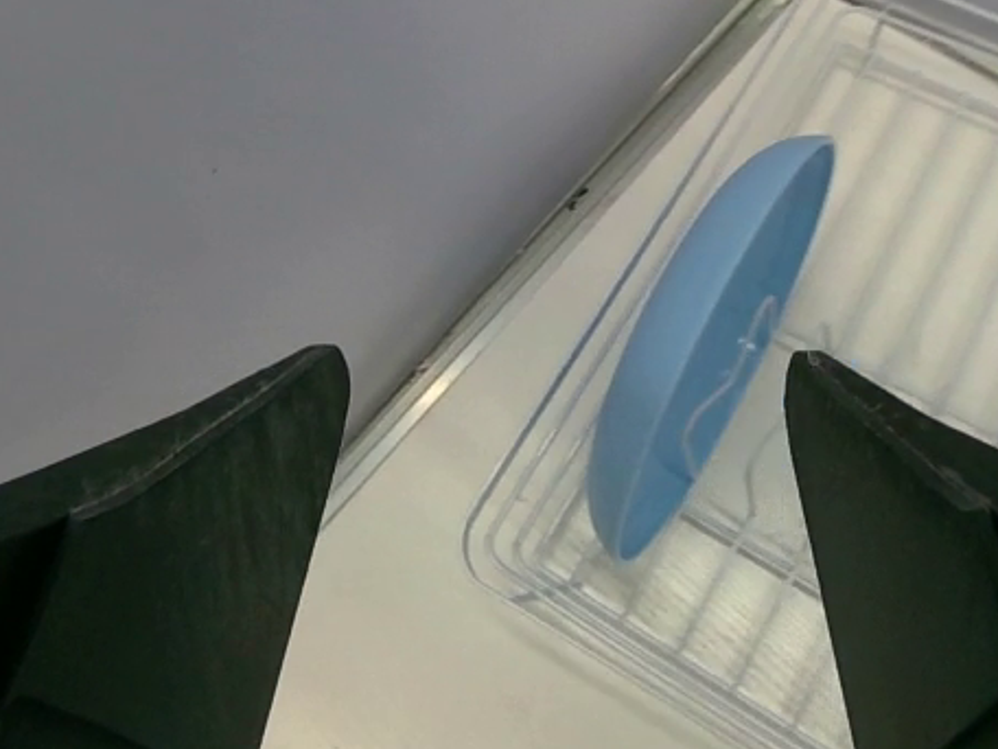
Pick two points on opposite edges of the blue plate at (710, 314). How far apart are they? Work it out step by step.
Actual span ≈ 16.9 cm
Edges: (604, 546), (792, 138)
Span in the image = √((792 - 604)² + (546 - 138)²) = 449 px
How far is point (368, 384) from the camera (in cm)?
47.2
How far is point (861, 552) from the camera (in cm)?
10.9
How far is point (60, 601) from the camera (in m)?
0.071
